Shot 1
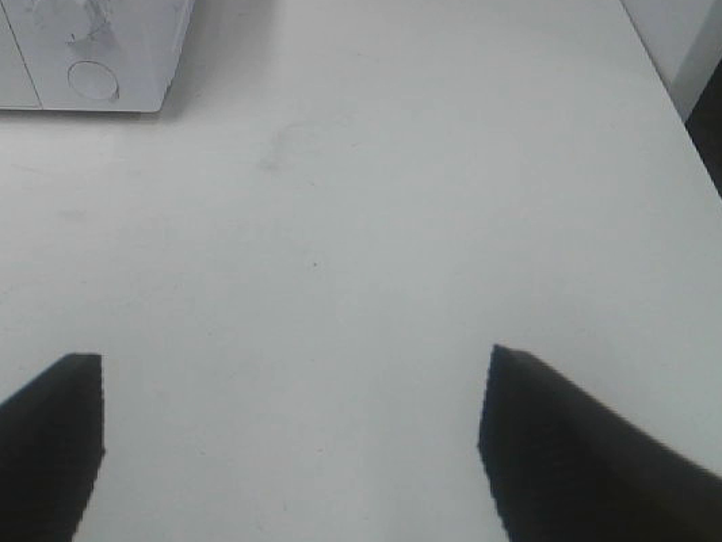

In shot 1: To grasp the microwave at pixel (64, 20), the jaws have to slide left.
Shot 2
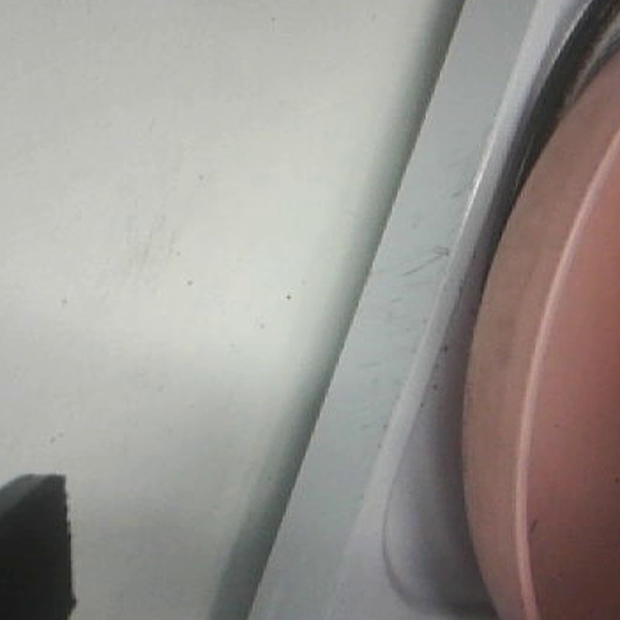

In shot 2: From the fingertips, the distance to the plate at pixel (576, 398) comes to 5.5 in.
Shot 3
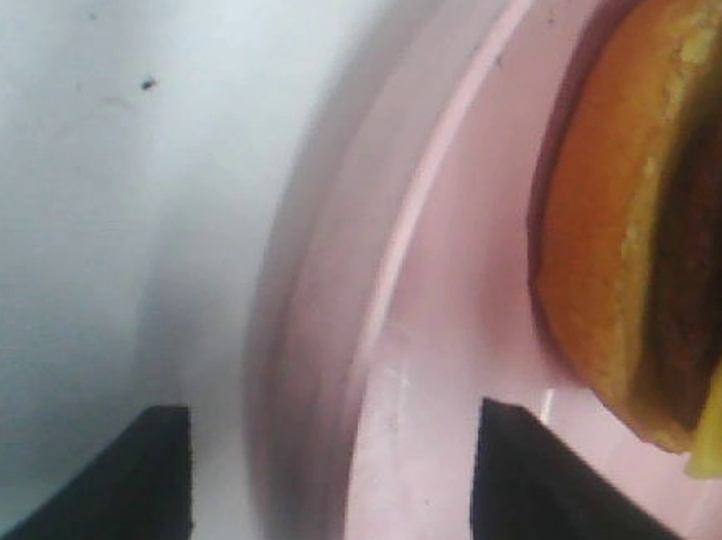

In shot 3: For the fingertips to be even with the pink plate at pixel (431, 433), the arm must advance 1.6 in.
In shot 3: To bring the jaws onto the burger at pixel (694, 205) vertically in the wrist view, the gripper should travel 1.1 in up.
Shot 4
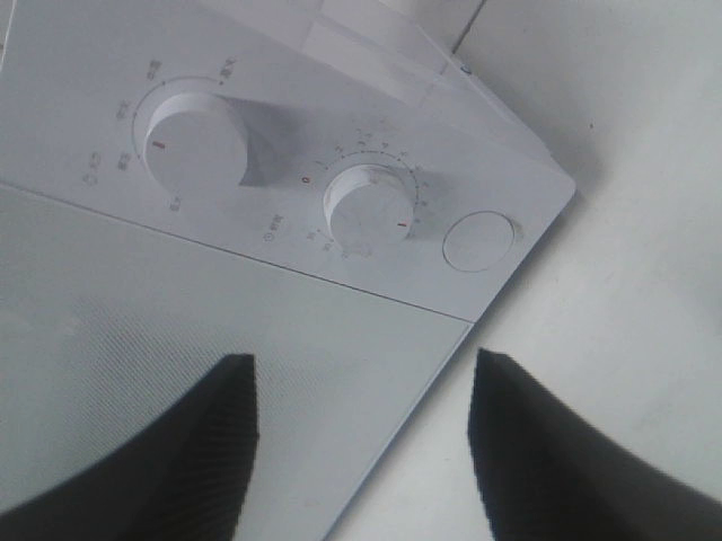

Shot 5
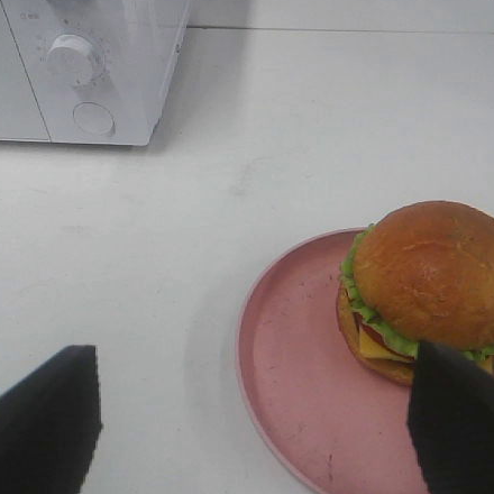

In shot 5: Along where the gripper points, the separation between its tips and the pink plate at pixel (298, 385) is 8.5 in.
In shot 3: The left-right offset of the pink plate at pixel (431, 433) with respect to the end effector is 0.8 in to the right.
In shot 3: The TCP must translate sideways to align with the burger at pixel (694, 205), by 2.5 in to the right.
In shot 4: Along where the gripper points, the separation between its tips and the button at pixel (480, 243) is 6.0 in.
